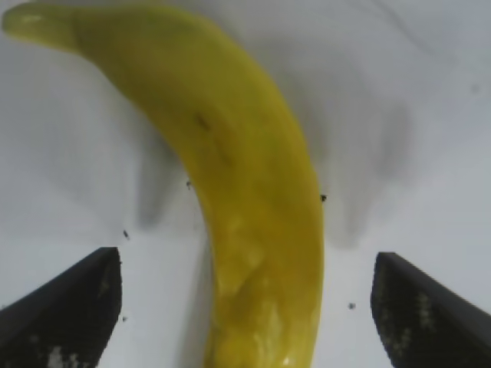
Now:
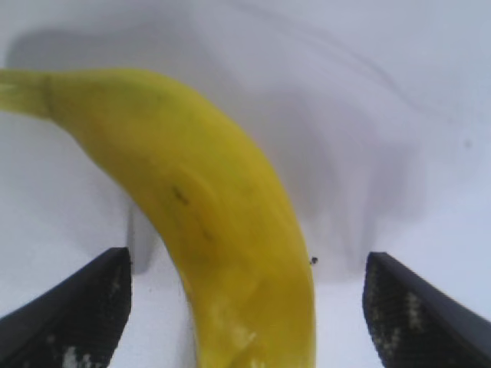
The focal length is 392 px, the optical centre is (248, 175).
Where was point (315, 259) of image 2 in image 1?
[324, 197]
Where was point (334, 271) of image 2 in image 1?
[342, 209]
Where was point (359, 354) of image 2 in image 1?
[362, 287]
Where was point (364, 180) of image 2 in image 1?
[375, 122]
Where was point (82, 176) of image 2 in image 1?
[106, 110]
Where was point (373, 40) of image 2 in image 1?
out of view
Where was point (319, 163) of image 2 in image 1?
[333, 104]
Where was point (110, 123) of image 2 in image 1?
[136, 51]
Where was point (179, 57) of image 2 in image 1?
out of view
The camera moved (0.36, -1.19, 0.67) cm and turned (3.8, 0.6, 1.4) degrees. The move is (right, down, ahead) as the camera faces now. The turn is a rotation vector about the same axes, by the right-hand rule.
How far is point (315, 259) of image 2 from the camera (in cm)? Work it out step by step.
Same point in image 1: (324, 197)
Lens distortion: small
Corrected for the turn = (324, 197) rotated by (-3.8, -0.6, -1.4) degrees = (321, 221)
Shift in y = 221 - 259 = -38 px
Pixels from centre = 221 - 175 = 46 px
Depth = (focal length * move down - pixels from centre * move ahead) / shift = (392 * (-1.19) - 46 * 0.67) / (-38) = (-466.48 - 30.82) / (-38) = -497.3 / (-38) = 13.1 cm
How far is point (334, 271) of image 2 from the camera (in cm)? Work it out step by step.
Same point in image 1: (342, 209)
Lens distortion: small
Corrected for the turn = (342, 209) rotated by (-3.8, -0.6, -1.4) degrees = (340, 233)
Shift in y = 233 - 271 = -38 px
Pixels from centre = 233 - 175 = 58 px
Depth = (focal length * move down - pixels from centre * move ahead) / shift = (392 * (-1.19) - 58 * 0.67) / (-38) = (-466.48 - 38.86) / (-38) = -505.34 / (-38) = 13.3 cm
